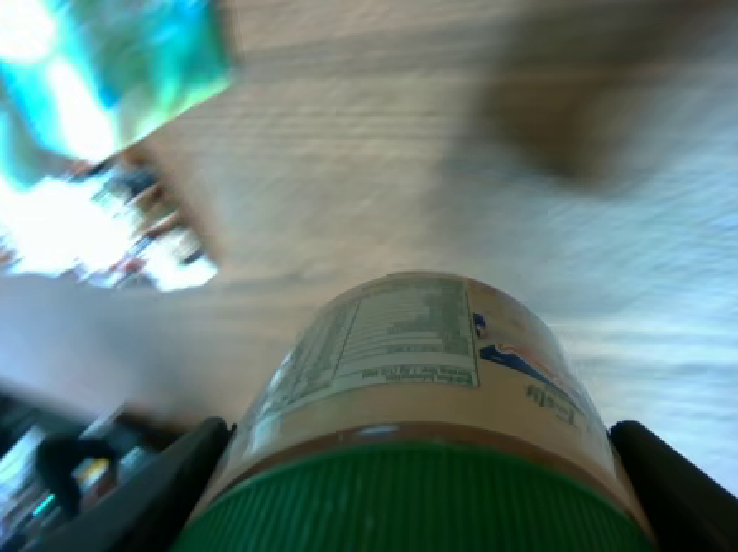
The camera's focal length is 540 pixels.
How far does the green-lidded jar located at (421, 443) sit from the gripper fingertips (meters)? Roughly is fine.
0.03 meters in a straight line.
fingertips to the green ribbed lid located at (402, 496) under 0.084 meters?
yep
